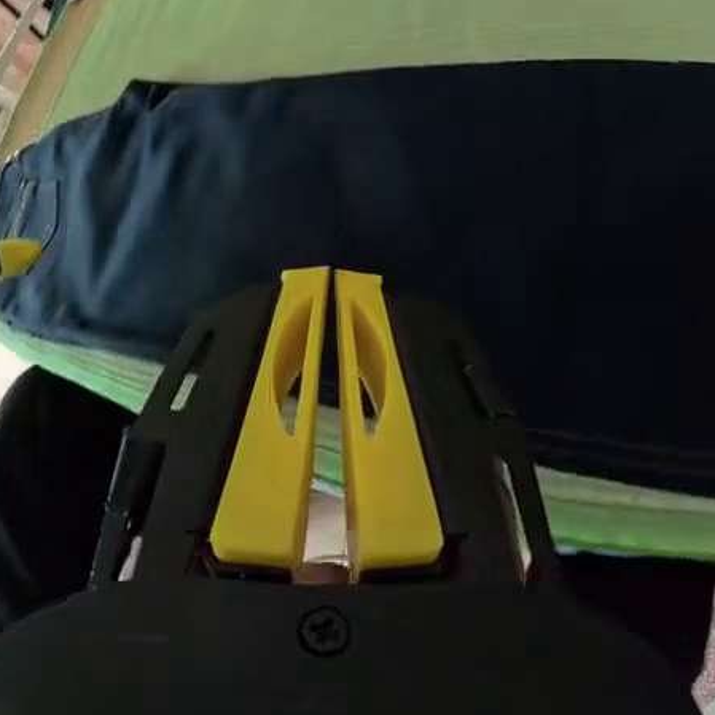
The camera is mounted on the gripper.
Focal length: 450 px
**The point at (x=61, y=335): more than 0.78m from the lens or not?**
nope

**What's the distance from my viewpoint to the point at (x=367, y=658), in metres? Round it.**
0.05m

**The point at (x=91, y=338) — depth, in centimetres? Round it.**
36cm

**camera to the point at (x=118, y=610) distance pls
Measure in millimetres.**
49mm

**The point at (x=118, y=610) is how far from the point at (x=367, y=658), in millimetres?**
31mm

